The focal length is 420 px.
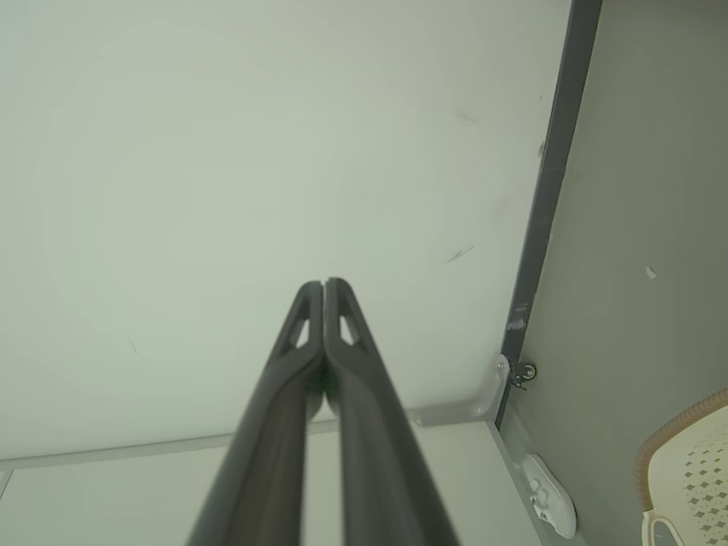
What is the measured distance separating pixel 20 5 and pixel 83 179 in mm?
227

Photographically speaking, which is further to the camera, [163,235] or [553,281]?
[553,281]

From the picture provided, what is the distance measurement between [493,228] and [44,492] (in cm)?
106.9

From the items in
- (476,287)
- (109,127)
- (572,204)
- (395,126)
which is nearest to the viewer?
(109,127)

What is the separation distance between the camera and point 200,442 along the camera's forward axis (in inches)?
37.08

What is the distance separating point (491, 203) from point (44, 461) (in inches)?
43.41

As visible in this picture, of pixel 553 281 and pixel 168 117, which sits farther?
pixel 553 281

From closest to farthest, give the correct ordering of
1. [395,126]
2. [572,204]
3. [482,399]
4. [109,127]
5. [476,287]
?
[109,127]
[395,126]
[572,204]
[476,287]
[482,399]

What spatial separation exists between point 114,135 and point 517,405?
3.326 feet

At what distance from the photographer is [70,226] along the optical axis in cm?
61.2

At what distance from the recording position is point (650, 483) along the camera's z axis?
461mm

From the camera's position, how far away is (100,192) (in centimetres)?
59.6

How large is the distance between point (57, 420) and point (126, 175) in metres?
0.627

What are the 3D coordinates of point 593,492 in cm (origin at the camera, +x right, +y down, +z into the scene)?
(41.1, 39.8, 81.5)

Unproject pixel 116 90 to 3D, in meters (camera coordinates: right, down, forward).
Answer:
(-0.333, -0.248, 0.529)

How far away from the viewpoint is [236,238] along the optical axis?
2.297ft

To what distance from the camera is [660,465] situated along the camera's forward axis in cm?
45.2

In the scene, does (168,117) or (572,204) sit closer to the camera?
(168,117)

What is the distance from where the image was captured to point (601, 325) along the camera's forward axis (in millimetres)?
739

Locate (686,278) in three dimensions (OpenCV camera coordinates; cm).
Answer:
(39.4, 0.7, 57.4)

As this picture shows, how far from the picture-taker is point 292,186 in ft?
2.204

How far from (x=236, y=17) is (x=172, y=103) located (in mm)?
143

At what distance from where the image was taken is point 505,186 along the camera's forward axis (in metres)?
0.763
